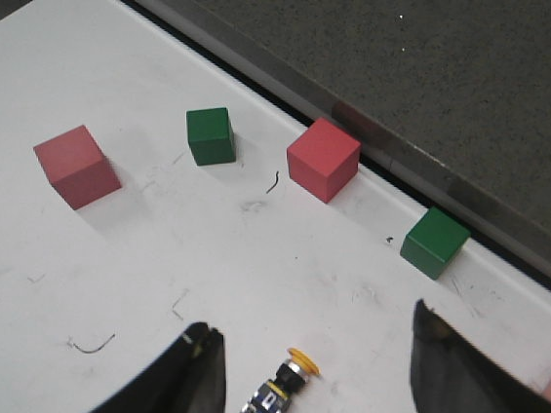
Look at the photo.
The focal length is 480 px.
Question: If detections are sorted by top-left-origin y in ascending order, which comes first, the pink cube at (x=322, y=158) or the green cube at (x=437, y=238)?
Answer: the pink cube

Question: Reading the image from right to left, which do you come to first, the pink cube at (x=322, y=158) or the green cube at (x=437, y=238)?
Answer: the green cube

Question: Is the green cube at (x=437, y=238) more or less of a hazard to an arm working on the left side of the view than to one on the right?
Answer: less

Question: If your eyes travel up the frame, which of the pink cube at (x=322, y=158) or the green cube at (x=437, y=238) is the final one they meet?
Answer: the pink cube

